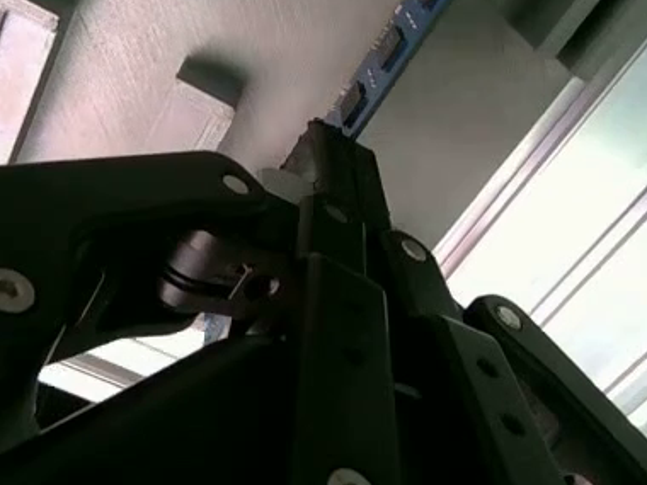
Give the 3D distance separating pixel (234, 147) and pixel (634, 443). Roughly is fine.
It's about 12 cm.

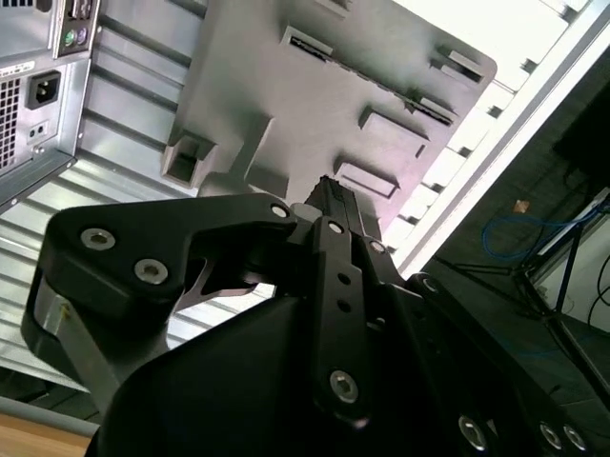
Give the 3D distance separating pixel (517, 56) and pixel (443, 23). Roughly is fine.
It's about 6 cm.

